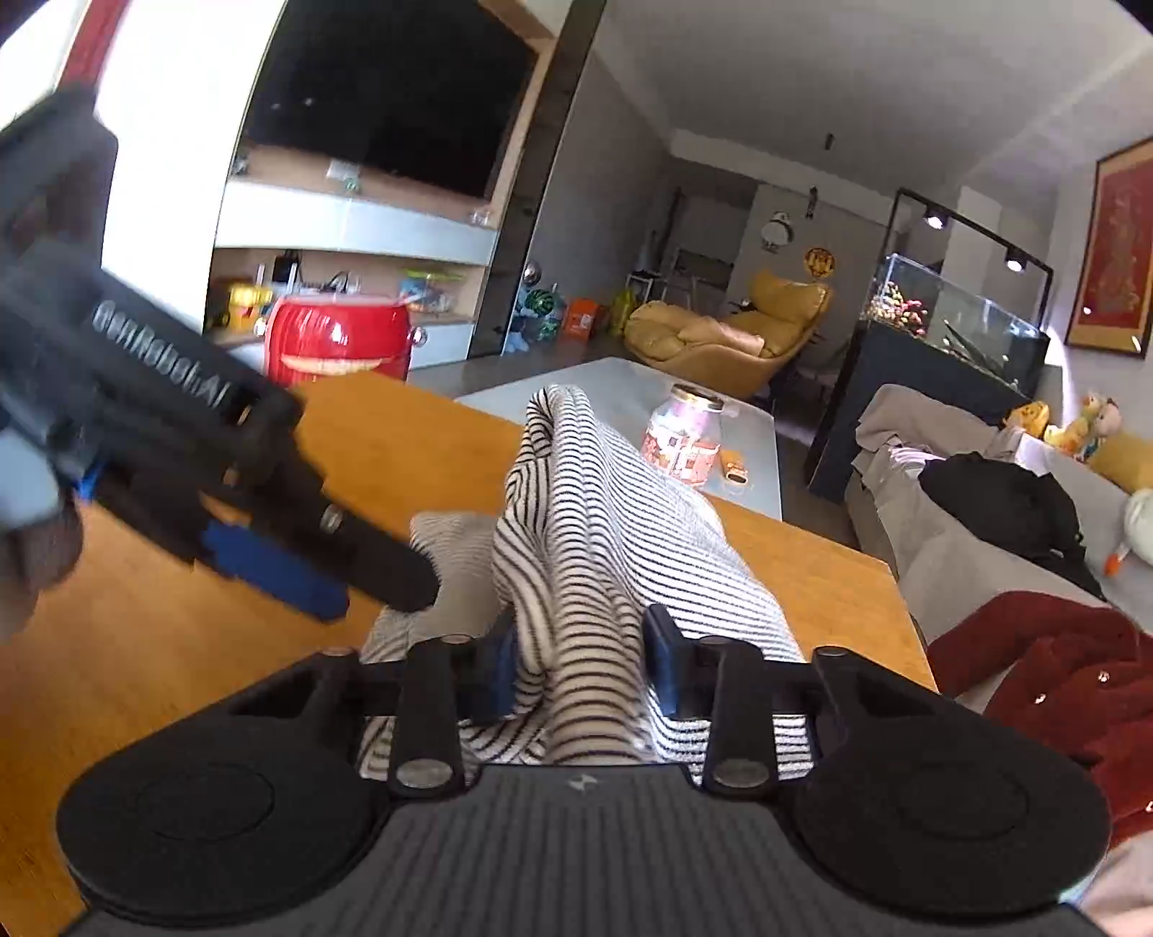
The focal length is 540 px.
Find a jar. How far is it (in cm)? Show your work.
Pixel: (682, 437)
Opposite edges: (650, 418), (719, 447)
Size in the image = √((719 − 650)² + (447 − 418)²) = 75 px
True size ≈ 11.8 cm
Depth = focal length × true size ÷ size in the image = 540 × 11.8 ÷ 75 = 85.0 cm
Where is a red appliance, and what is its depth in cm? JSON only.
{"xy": [318, 333], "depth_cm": 73.1}
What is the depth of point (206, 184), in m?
1.066
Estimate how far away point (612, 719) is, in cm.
10.4
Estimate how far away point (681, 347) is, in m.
2.295
